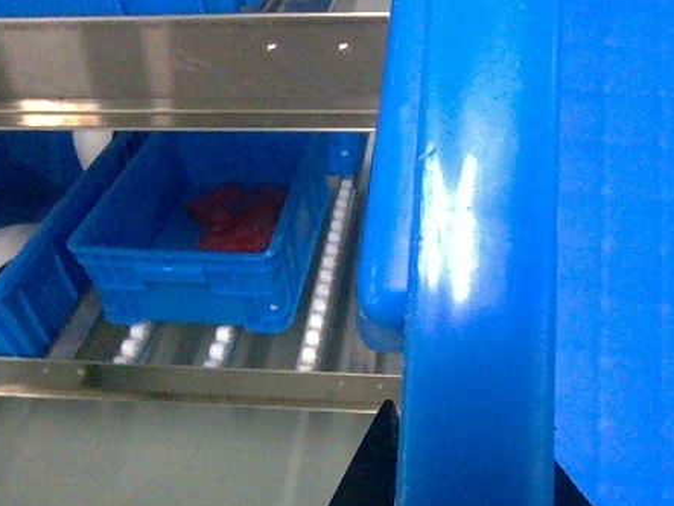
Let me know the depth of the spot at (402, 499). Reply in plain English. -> I'd say 6.1 cm.
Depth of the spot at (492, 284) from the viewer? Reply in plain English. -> Close to 6.4 cm.
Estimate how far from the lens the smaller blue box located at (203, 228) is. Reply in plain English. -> Estimated at 117.5 cm.
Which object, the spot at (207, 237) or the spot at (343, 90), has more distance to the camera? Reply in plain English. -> The spot at (207, 237), I'd say.
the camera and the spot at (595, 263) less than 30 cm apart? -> Yes
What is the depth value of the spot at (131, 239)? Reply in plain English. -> 108.1 cm from the camera.
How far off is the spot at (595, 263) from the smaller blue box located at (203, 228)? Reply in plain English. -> My estimate is 101.5 cm.
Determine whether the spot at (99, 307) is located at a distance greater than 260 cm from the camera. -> No
